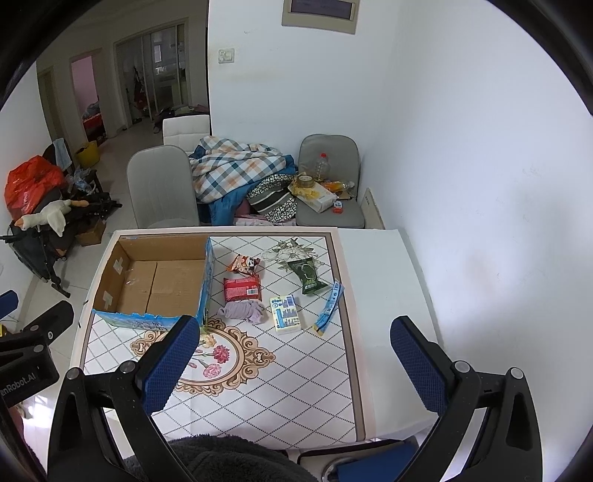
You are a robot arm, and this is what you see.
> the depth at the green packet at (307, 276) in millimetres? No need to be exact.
about 631 mm
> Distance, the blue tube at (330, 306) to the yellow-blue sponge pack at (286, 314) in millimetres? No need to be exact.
about 128 mm
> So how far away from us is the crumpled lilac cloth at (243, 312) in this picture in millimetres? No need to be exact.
about 590 mm
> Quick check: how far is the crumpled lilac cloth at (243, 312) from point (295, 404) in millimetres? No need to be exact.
about 280 mm
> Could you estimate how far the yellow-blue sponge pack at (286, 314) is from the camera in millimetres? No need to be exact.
about 557 mm
